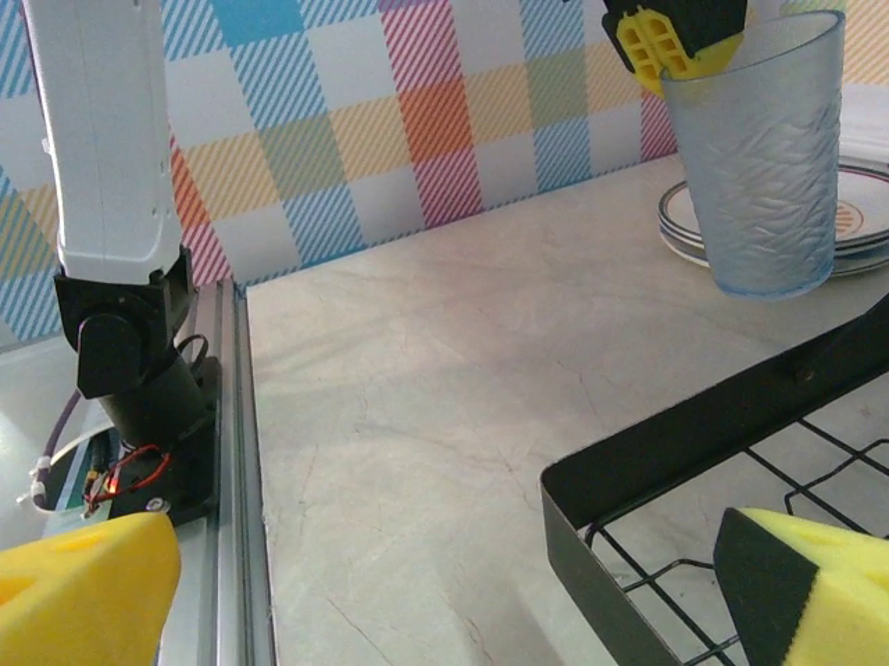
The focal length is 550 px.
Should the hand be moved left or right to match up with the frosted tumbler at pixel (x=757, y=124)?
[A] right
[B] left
[A] right

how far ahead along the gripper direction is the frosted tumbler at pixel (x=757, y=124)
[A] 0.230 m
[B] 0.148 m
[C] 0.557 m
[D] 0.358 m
[A] 0.230 m

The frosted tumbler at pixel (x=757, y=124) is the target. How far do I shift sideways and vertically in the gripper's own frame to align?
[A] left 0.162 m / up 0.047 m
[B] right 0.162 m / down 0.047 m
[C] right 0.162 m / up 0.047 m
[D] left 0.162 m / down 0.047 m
[C] right 0.162 m / up 0.047 m

